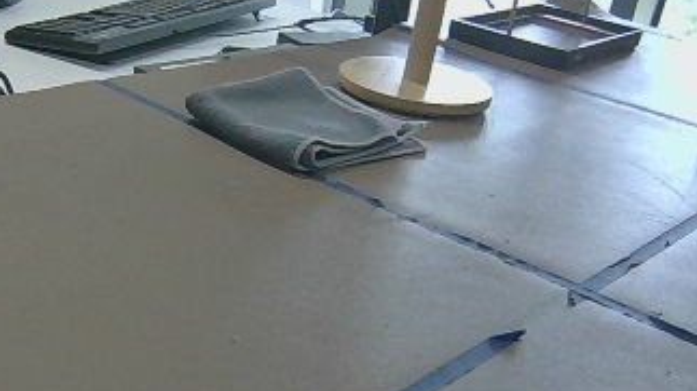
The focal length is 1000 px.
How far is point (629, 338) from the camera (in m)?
0.490
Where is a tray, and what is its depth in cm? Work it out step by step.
Location: (553, 37)
Endpoints: (465, 17), (625, 53)
Size in the image = sqrt((625 - 465)^2 + (53 - 17)^2) = 164 px
Real size ≈ 17.3 cm
Depth = focal length * real size / size in the image = 1000 * 17.3 / 164 = 105.5 cm
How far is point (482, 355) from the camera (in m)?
0.457
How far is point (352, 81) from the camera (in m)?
0.804
